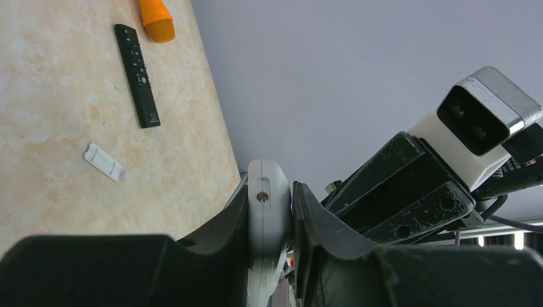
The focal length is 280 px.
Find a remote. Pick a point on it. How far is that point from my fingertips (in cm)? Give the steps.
Where the fingertips would meet: pixel (276, 189), depth ≈ 14.9 cm
Remote: pixel (125, 33), depth ≈ 39.7 cm
Forward = object depth - fingertip depth = 39.7 - 14.9 = 24.8 cm
Right of the fingertips ≈ -21.9 cm
Down from the fingertips ≈ -19.3 cm
Total distance = sqrt(forward^2 + right^2 + down^2) = sqrt(24.8^2 + (-21.9)^2 + (-19.3)^2) = 38.3 cm
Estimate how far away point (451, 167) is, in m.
0.19
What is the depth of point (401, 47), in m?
0.70
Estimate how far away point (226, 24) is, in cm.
73.4
